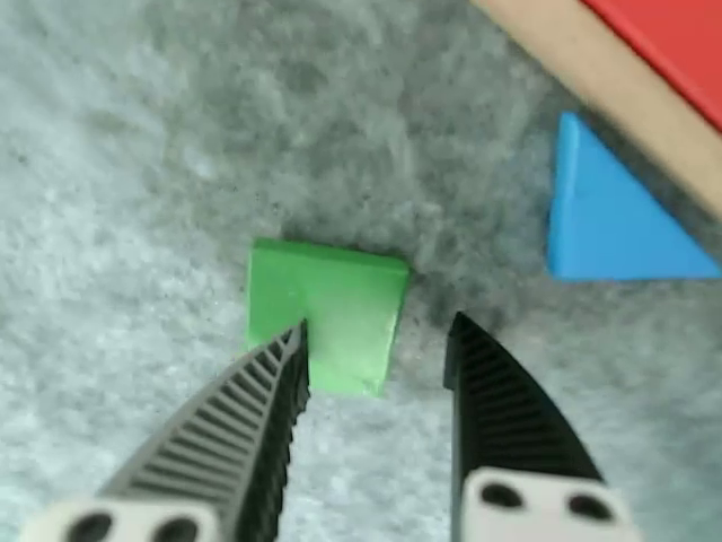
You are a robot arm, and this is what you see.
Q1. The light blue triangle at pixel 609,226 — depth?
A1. 10.5cm.

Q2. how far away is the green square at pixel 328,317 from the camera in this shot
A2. 12.0cm.

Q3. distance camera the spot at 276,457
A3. 9.6cm.

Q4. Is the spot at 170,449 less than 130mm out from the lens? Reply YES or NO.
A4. YES.

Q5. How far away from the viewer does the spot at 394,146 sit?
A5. 10.9cm.

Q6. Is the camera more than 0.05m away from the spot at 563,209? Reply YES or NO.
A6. YES.

